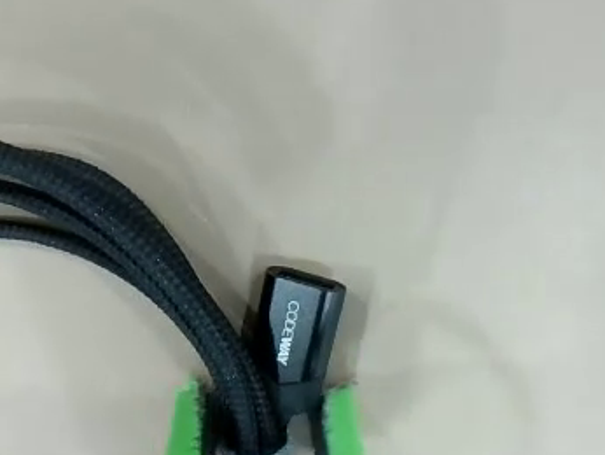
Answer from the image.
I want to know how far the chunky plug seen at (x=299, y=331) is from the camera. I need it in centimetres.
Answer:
13.6 cm
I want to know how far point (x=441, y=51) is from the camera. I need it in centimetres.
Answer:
12.8 cm
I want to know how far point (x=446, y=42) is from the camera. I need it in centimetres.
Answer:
12.7 cm
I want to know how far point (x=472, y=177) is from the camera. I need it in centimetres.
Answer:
13.6 cm
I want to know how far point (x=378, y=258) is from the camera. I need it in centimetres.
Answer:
14.1 cm
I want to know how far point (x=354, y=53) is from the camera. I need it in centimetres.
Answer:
12.8 cm
